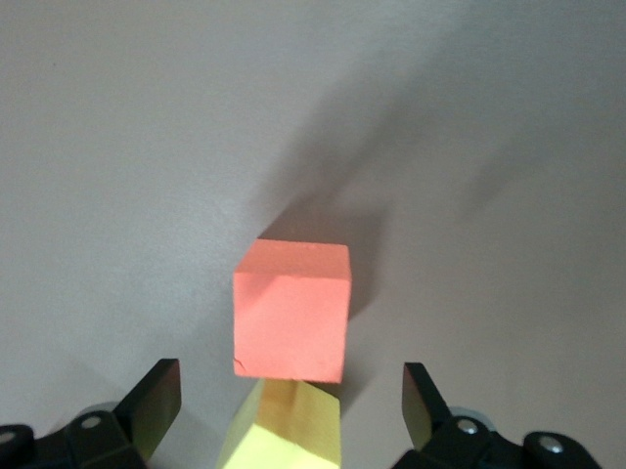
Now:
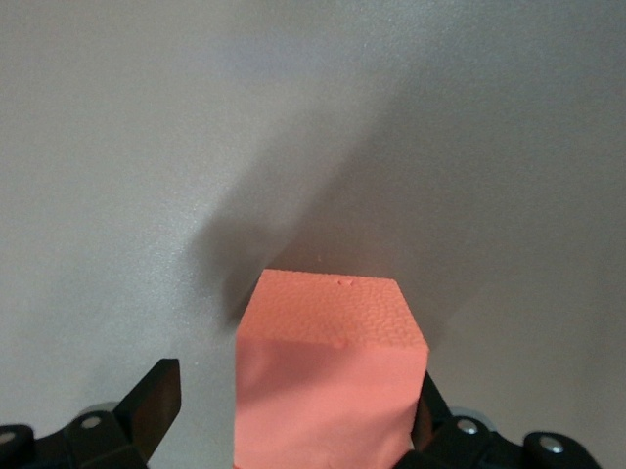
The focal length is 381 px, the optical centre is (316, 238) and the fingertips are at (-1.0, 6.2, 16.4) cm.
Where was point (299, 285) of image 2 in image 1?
[278, 248]
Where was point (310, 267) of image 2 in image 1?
[288, 237]
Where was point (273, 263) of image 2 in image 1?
[263, 235]
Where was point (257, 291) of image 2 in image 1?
[250, 251]
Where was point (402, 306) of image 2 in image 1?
[344, 259]
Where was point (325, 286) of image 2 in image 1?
[296, 248]
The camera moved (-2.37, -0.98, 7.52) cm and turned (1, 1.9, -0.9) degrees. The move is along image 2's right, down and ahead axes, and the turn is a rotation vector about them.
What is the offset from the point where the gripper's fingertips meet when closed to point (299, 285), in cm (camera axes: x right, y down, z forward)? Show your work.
Same point in image 1: (278, 248)
Lens distortion: small
Without the rotation = (278, 248) rotated by (-1, -1.9, 0.9) degrees = (265, 254)
Parallax in x = 265 - 299 = -34 px
Pixels from centre = 265 - 316 = -51 px
Depth = (focal length · move right - pixels from centre · move ahead) / parallax = (381 · (-2.37) - (-51) · 7.52) / (-34) = (-902.97 - (-383.52)) / (-34) = -519.45 / (-34) = 15.3 cm
Right of the camera = (x - centre x) · depth / focal length = (299 - 316) · 15.3 / 381 = -0.7 cm
Down from the camera = (y - centre y) · depth / focal length = (285 - 238) · 15.3 / 381 = 1.9 cm
From the fingertips = (right, down, depth) - fingertips = (-0.7, 1.9, 15.3) - (-1.0, 6.2, 16.4) = (0.3, -4.3, -1.1) cm
Between the fingers? no
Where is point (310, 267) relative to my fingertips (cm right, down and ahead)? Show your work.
Same point in image 1: (288, 237)
Lens distortion: small
Without the rotation = (288, 237) rotated by (-1, -1.9, 0.9) degrees = (275, 243)
Parallax in x = 275 - 310 = -35 px
Pixels from centre = 275 - 316 = -41 px
Depth = (focal length · move right - pixels from centre · move ahead) / parallax = (381 · (-2.37) - (-41) · 7.52) / (-35) = (-902.97 - (-308.32)) / (-35) = -594.65 / (-35) = 17.0 cm
Right of the camera = (x - centre x) · depth / focal length = (310 - 316) · 17.0 / 381 = -0.3 cm
Down from the camera = (y - centre y) · depth / focal length = (267 - 238) · 17.0 / 381 = 1.3 cm
From the fingertips = (right, down, depth) - fingertips = (-0.3, 1.3, 17.0) - (-1.0, 6.2, 16.4) = (0.7, -4.9, 0.6) cm
Between the fingers? no
